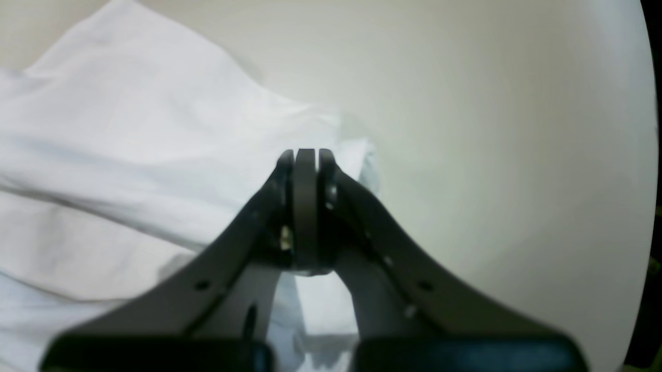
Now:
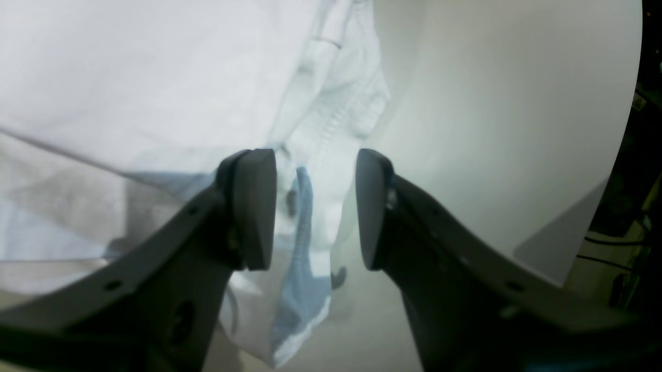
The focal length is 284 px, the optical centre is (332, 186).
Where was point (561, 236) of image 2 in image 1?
out of view
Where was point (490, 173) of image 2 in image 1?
out of view
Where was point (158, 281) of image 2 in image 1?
on the gripper
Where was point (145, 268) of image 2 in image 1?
on the gripper
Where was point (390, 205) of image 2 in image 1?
on the gripper
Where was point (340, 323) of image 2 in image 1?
out of view
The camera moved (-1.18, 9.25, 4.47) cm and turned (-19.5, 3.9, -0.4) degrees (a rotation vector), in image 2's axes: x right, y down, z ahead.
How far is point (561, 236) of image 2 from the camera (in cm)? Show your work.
Same point in image 1: out of view, so can't triangulate
Depth ≈ 26.6 cm
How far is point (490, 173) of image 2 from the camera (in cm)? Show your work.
Same point in image 1: out of view, so can't triangulate
Depth ≈ 21.9 cm
